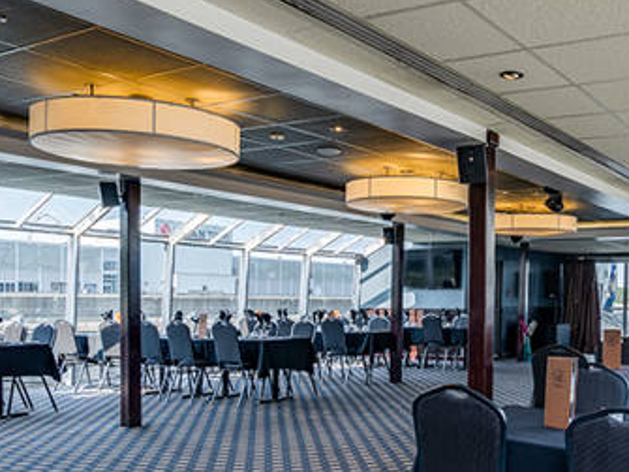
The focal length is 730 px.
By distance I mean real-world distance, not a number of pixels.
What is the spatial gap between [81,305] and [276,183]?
223 inches

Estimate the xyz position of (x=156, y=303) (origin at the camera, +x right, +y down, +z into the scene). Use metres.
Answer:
(-3.03, 1.40, 15.59)

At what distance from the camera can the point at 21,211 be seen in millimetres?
13220

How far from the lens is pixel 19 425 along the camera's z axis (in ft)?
29.7

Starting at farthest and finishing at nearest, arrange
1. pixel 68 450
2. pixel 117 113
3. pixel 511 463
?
pixel 68 450 > pixel 117 113 > pixel 511 463

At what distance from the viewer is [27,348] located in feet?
31.1

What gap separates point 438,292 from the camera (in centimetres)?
1918

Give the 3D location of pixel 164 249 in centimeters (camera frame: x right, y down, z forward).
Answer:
(-285, 31, 1552)

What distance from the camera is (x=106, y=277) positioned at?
1476 centimetres

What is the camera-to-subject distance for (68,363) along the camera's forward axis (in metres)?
11.8

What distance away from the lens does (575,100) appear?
16.8ft

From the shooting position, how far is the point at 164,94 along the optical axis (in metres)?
6.49

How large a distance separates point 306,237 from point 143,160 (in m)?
11.1

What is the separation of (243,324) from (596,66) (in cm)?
1081

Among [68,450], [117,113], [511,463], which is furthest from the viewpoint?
[68,450]

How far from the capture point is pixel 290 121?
7092 mm

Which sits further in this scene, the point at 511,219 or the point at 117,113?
the point at 511,219

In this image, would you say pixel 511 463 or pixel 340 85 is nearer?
pixel 511 463

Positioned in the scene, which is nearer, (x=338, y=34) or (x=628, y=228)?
(x=338, y=34)

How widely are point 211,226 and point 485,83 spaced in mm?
11093

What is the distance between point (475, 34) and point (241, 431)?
5.65 meters

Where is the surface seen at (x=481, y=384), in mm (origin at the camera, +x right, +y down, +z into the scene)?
(1447, 1290, 6132)

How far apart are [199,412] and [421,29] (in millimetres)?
6999
